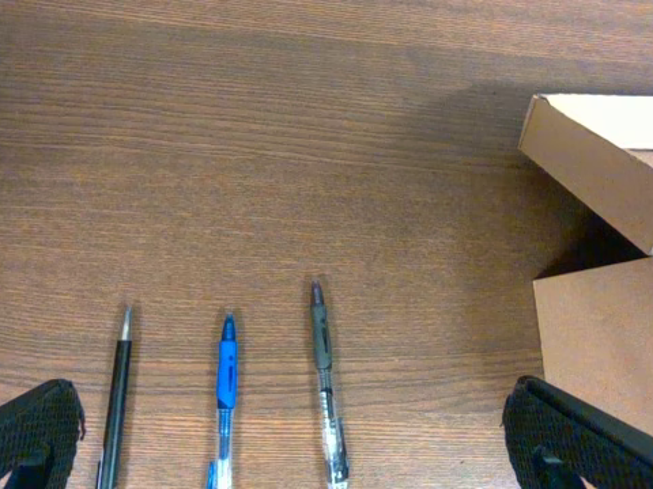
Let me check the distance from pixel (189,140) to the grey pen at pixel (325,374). 7.3 inches or so.
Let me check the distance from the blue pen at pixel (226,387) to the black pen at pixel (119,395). 2.6 inches or so.
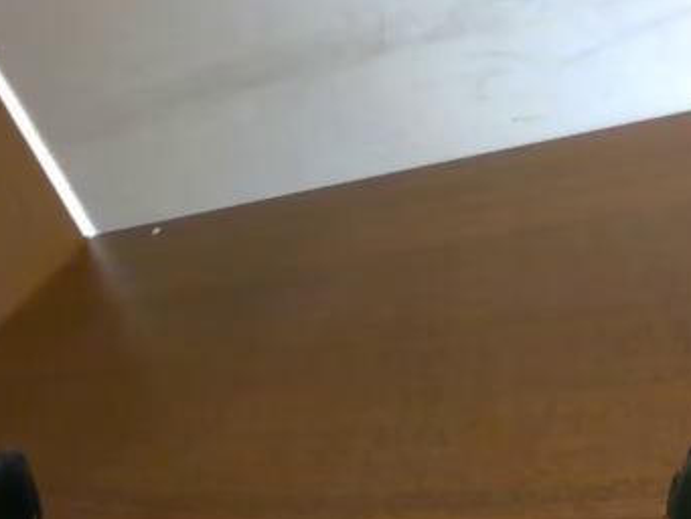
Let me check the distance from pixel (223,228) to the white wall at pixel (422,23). 10.9 inches or so.
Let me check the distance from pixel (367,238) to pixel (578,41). 9.5 inches or so.
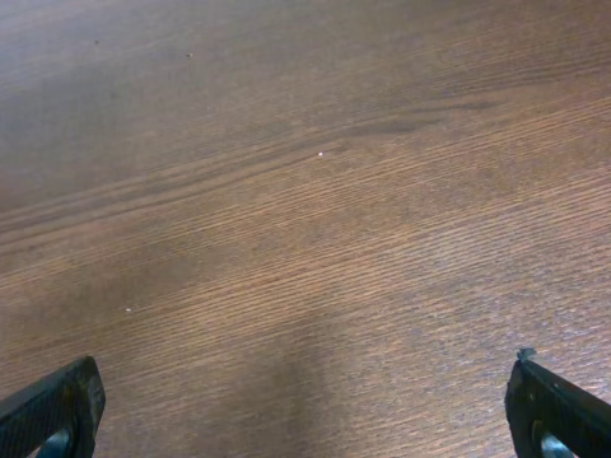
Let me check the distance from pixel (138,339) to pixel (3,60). 13.1 inches or so.
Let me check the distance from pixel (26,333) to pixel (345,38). 11.5 inches or so.
